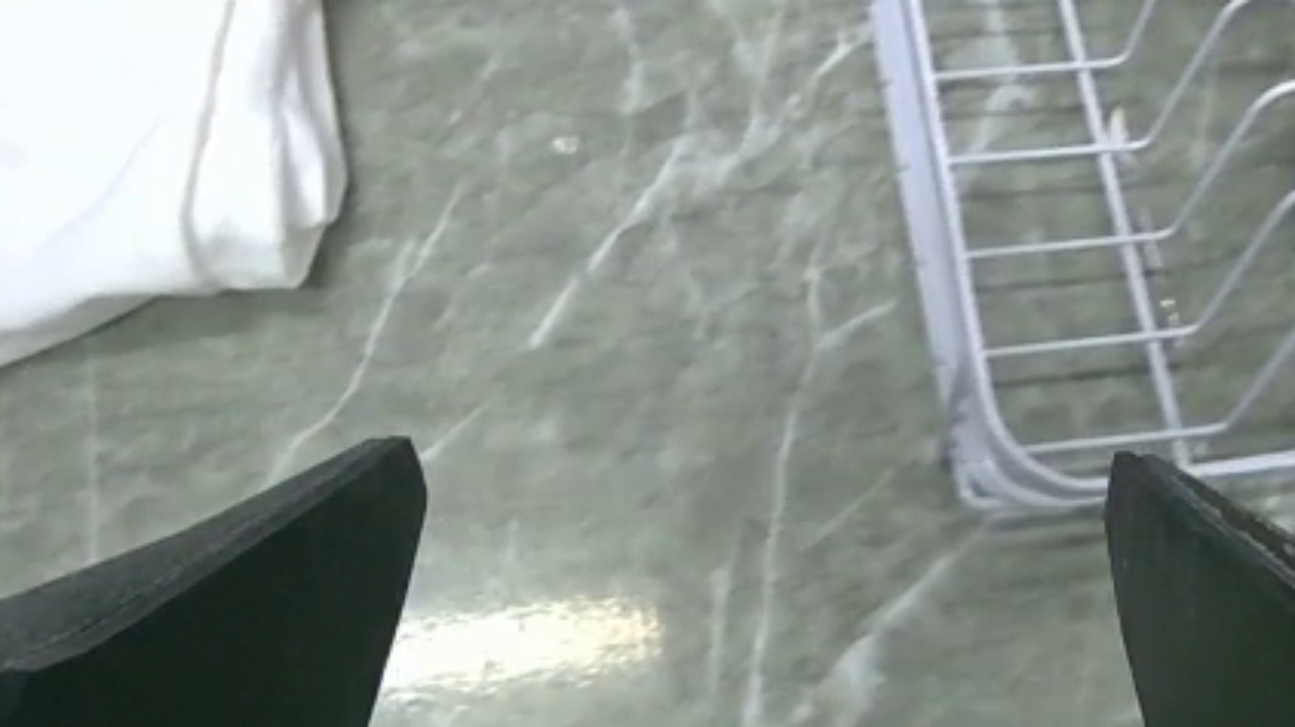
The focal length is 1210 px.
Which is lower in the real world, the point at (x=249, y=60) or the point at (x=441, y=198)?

point at (x=441, y=198)

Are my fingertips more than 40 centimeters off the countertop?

No.

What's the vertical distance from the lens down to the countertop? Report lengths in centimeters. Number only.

33.7

